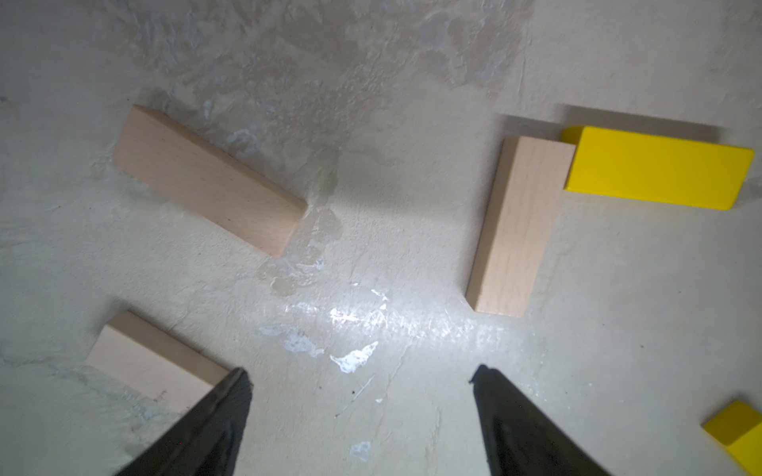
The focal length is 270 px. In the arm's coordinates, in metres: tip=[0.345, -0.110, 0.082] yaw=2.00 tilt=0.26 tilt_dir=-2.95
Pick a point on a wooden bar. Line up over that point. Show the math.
Wooden bar: at (535, 161)
Going straight down, the gripper lands at: (365, 296)
Offset right in the image ≈ 0.084 m
Offset up in the image ≈ 0.073 m
Image right, in the arm's axes = (cos(yaw), sin(yaw)) = (cos(2.00), sin(2.00)) = (-0.416, 0.909)
Image up, in the arm's axes = (-sin(yaw), cos(yaw)) = (-0.909, -0.416)
Move = offset right · image right + offset up · image up = 0.084 · (-0.416, 0.909) + 0.073 · (-0.909, -0.416) = (-0.101, 0.046) m
Target = tip + move = (0.345, -0.110) + (-0.101, 0.046) = (0.244, -0.064) m
Length of the move = √((-0.101)² + 0.046²) = 0.111 m
Already lined up (within 0.02 m)? 0.111 ≥ 0.02, so no
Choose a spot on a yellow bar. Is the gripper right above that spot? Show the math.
Yellow bar: at (625, 164)
Going straight down, the gripper lands at: (365, 296)
Offset right in the image ≈ 0.128 m
Offset up in the image ≈ 0.070 m
Image right, in the arm's axes = (cos(yaw), sin(yaw)) = (cos(2.00), sin(2.00)) = (-0.416, 0.909)
Image up, in the arm's axes = (-sin(yaw), cos(yaw)) = (-0.909, -0.416)
Move = offset right · image right + offset up · image up = 0.128 · (-0.416, 0.909) + 0.070 · (-0.909, -0.416) = (-0.117, 0.087) m
Target = tip + move = (0.345, -0.110) + (-0.117, 0.087) = (0.228, -0.023) m
Length of the move = √((-0.117)² + 0.087²) = 0.146 m
Lined up (within 0.02 m)? 0.146 ≥ 0.02, so no
